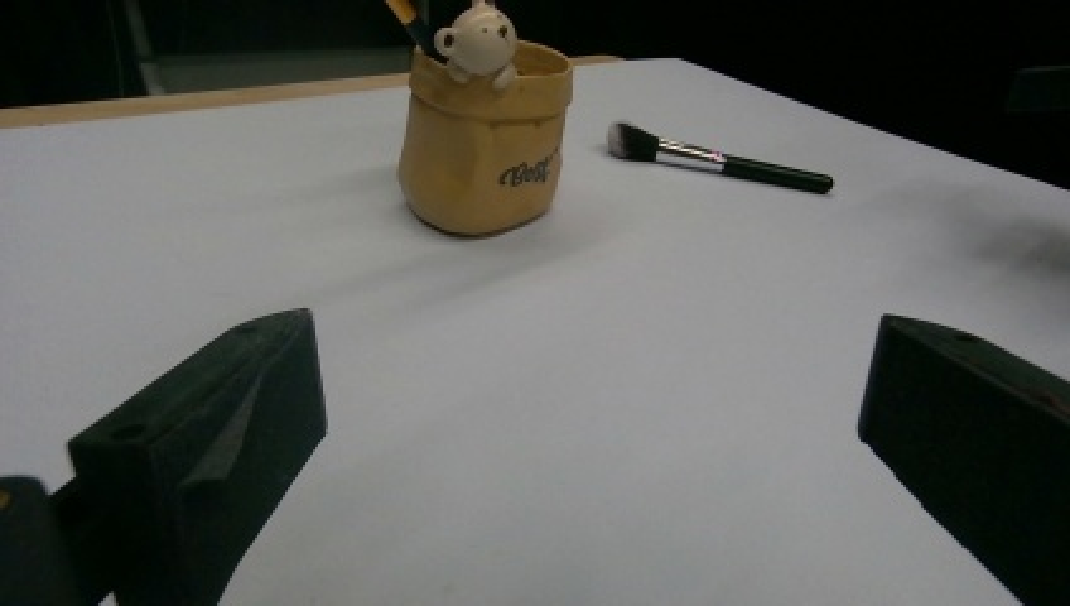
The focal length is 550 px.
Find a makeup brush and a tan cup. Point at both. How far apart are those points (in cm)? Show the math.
Makeup brush: at (639, 145), depth: about 36.8 cm
Tan cup: at (480, 152), depth: about 24.6 cm
Offset across the image: about 10.2 cm
Depth offset = 36.8 - 24.6 = 12.2 cm
Total distance = sqrt(offset across the image^2 + depth offset^2) = sqrt(10.2^2 + 12.2^2) = 15.9 cm
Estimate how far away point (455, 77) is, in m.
0.23
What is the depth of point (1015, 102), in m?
0.33
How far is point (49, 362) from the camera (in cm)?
17.9
